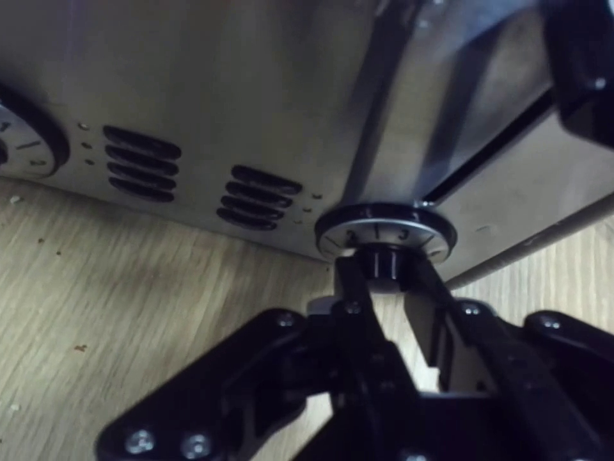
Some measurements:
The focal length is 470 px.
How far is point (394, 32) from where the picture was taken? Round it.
about 9 centimetres
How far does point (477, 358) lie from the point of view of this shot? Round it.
about 10 centimetres
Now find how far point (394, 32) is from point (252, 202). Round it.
about 8 centimetres
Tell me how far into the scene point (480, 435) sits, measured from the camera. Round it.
about 9 centimetres
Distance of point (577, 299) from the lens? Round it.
about 25 centimetres
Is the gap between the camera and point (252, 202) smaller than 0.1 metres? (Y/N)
N
